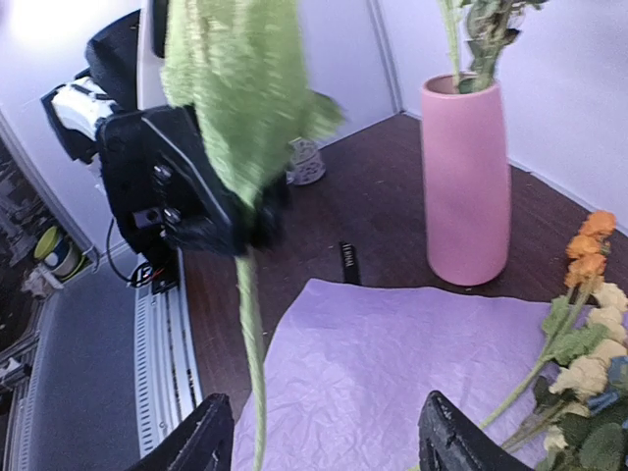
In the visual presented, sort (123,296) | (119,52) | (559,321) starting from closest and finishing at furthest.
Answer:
(119,52) → (559,321) → (123,296)

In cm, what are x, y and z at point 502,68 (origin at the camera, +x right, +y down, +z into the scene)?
(36.0, -32.3, 52.8)

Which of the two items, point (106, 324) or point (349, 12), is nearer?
point (106, 324)

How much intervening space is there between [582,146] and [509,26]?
361 millimetres

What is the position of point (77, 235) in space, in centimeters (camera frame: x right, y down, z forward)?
(-69.1, 0.7, 77.7)

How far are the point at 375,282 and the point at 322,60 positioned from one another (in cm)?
62.6

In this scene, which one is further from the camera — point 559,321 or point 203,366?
point 203,366

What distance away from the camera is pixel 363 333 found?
1.376 ft

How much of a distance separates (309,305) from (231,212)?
0.40 m

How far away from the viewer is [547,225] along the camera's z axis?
0.47 meters

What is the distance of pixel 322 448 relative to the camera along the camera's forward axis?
12.96 inches

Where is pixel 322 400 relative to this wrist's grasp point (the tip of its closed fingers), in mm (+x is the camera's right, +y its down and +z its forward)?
(2, 150, 280)

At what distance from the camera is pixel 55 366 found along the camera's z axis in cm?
54.9

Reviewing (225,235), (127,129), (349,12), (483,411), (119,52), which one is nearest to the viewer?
(225,235)

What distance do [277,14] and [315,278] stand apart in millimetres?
493

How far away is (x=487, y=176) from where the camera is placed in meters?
0.32

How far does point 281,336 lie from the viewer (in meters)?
0.45

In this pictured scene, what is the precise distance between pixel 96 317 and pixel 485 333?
0.78 metres

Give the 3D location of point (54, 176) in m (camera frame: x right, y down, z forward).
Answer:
(-0.695, -0.150, 0.673)

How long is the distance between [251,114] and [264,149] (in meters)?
0.01

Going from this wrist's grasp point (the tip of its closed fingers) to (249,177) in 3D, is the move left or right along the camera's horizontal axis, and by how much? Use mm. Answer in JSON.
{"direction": "left", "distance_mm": 23}

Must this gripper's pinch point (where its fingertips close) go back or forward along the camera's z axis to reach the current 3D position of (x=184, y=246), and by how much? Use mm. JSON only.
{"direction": "forward", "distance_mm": 47}

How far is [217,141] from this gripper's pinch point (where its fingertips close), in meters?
0.09

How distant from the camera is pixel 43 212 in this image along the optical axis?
915 millimetres

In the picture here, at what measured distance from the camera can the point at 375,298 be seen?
468 mm

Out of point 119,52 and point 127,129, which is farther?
point 119,52

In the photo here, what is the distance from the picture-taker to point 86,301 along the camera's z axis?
0.70m
